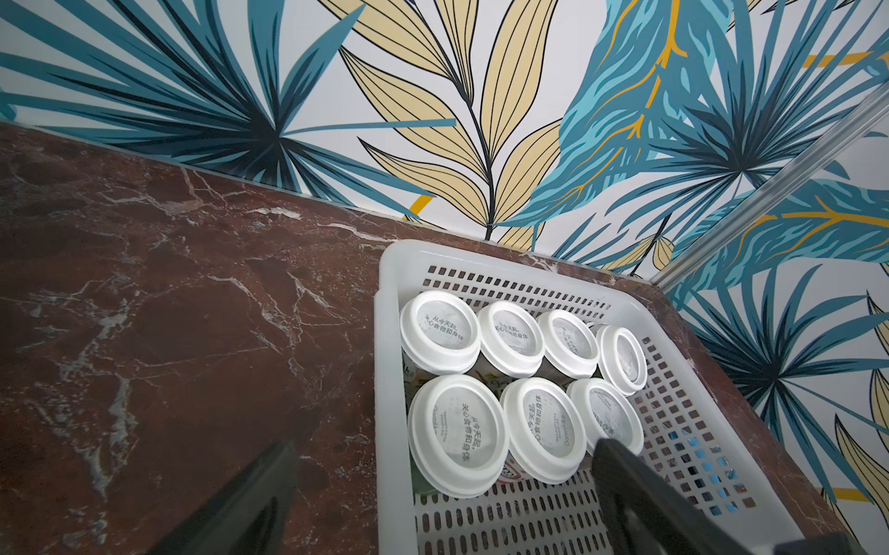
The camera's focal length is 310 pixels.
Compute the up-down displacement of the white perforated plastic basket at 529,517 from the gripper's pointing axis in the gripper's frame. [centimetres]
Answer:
Down by 20.6 cm
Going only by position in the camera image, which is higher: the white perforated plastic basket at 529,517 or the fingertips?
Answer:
The fingertips
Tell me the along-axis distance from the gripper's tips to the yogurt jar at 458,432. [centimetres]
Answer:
About 8.2 cm
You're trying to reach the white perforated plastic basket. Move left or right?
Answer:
Right
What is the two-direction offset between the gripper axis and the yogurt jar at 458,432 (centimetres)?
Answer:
Right by 1.0 cm / down by 9.7 cm
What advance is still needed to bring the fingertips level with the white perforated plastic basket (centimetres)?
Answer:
About 8.9 cm
